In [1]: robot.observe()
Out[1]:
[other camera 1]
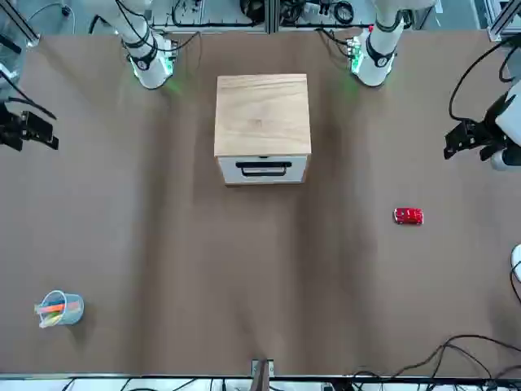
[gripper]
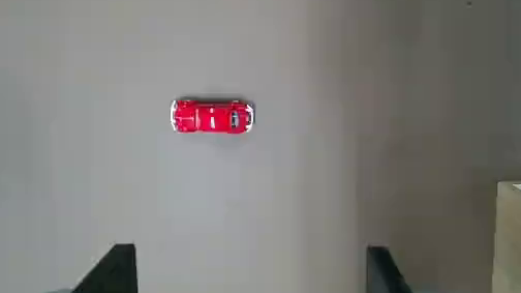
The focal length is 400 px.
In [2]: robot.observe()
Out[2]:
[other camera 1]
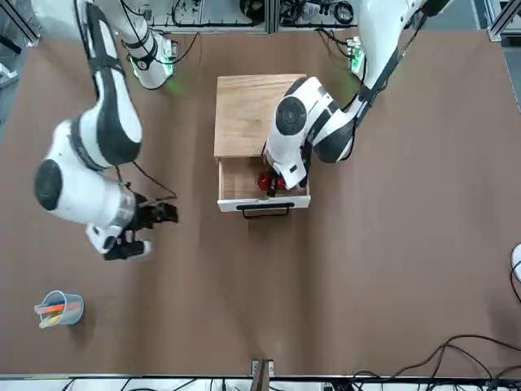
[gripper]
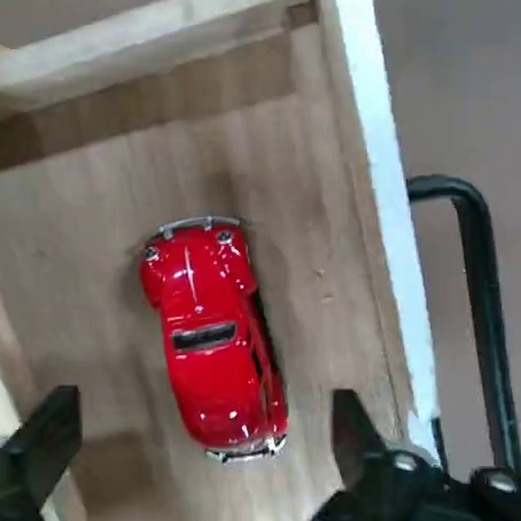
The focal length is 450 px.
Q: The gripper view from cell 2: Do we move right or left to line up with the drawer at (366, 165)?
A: Right.
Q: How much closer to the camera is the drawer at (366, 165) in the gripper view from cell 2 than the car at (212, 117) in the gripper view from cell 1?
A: 0.429 m.
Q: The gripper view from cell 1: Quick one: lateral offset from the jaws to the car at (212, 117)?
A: Left: 0.085 m.
